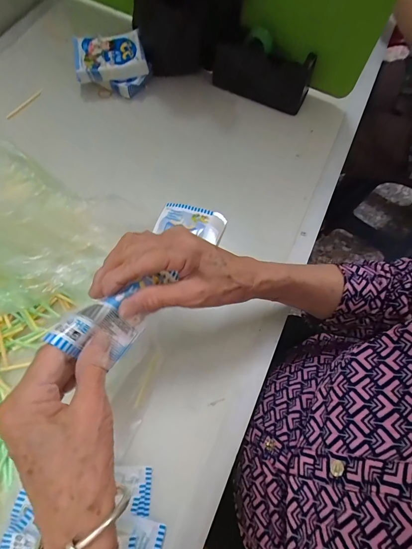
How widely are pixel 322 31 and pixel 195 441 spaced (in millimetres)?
491

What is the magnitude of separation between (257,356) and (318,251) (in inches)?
35.26

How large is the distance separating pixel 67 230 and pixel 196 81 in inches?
14.48

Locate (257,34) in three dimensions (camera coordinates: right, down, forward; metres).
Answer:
(0.078, -0.367, 0.466)

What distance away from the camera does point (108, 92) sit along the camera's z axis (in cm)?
49.3

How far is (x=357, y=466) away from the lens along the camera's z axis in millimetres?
237

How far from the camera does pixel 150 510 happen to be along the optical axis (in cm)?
28.0

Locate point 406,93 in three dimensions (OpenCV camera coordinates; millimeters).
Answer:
(364, -330, 555)

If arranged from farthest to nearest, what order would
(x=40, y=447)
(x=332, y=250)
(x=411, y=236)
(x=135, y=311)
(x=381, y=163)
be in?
(x=332, y=250) > (x=411, y=236) > (x=381, y=163) > (x=135, y=311) > (x=40, y=447)

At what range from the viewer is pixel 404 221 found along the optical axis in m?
1.191

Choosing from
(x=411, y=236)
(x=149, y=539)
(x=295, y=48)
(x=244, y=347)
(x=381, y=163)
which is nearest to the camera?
(x=149, y=539)

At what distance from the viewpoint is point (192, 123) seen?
506 mm

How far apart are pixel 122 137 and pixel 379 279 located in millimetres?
486

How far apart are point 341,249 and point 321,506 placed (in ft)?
3.363

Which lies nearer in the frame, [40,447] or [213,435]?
[40,447]

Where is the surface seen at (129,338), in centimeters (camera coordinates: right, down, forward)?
(-6.3, 5.3, 24.9)

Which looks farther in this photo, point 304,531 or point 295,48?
point 295,48

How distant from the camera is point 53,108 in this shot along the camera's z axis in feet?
1.733

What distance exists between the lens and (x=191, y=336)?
35.1 cm

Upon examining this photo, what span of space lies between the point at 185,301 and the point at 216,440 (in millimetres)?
177

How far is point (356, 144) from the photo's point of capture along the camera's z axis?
71.6cm

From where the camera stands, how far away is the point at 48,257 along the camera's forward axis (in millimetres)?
310

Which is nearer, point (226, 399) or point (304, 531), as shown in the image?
point (304, 531)
